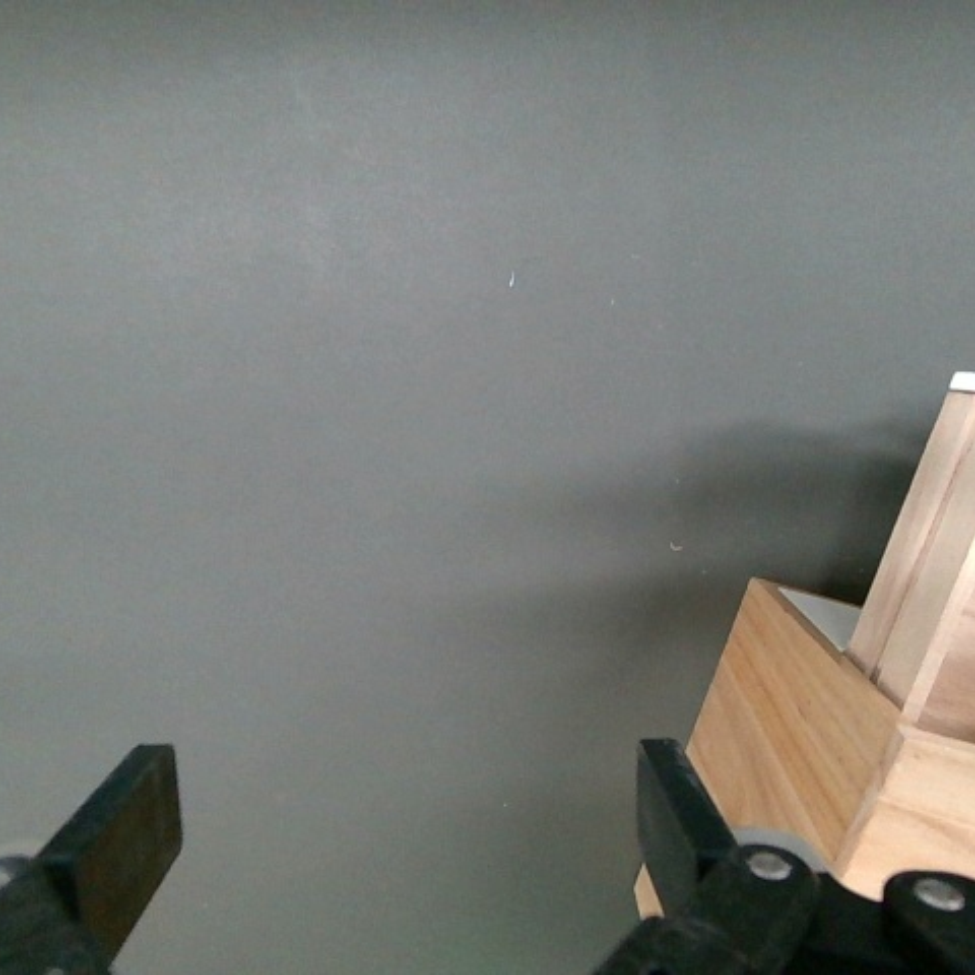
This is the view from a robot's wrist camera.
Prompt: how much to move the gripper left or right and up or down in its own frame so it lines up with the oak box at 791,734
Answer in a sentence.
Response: It's 7.3 in right and 3.4 in down.

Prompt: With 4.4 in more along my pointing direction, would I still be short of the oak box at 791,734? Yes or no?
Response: Yes

